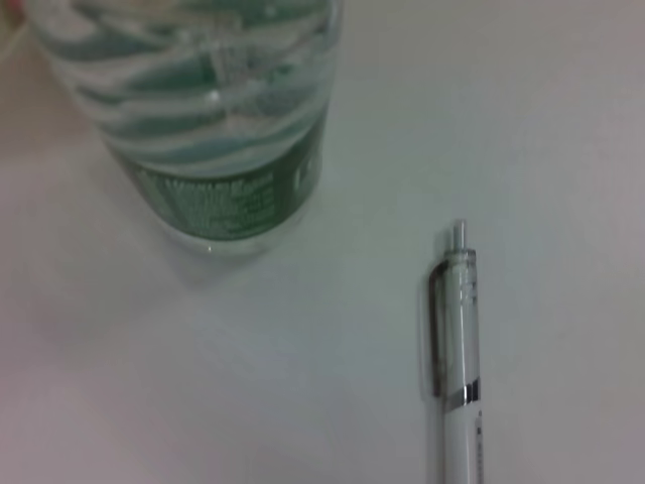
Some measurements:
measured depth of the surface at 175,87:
0.116m
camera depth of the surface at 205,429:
0.197m
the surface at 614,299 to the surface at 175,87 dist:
0.169m
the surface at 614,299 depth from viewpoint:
0.214m
